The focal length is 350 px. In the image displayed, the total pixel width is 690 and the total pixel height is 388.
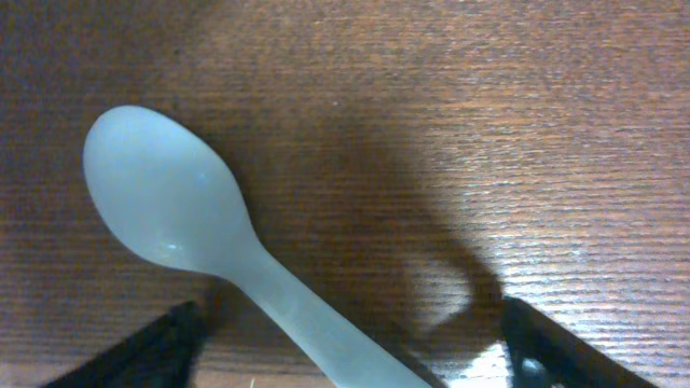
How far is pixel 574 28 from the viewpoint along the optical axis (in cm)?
9.6

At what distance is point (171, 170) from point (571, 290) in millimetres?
114

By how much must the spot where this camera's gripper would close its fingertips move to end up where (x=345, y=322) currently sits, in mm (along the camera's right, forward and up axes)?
(1, 4, -2)

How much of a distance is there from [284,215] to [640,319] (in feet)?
0.345

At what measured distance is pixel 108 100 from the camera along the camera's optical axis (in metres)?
0.096

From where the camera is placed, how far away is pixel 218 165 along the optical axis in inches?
3.65

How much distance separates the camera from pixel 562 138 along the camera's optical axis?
0.097 m

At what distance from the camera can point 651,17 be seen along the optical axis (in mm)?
95

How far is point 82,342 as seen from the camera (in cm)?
9.9

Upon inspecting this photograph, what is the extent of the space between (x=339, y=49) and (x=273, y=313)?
0.074 meters

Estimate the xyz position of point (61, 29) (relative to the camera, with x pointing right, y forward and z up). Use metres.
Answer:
(-0.077, 0.096, 0.045)

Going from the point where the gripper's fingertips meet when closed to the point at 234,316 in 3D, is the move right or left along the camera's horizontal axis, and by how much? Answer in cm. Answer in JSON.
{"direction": "left", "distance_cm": 3.0}

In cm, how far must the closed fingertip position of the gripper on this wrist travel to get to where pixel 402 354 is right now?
2.1

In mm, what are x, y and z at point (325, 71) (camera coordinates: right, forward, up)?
(-5, 96, 33)

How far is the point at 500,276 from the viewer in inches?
3.86

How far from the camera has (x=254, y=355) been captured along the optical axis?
9.9 cm

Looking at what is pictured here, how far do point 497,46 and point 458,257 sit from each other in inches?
2.33

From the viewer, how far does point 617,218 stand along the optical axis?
9.7cm

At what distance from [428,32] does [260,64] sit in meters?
0.047

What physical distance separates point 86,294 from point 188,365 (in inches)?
1.49

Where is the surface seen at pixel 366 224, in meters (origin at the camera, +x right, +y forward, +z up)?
(0.007, 0.098, -0.009)
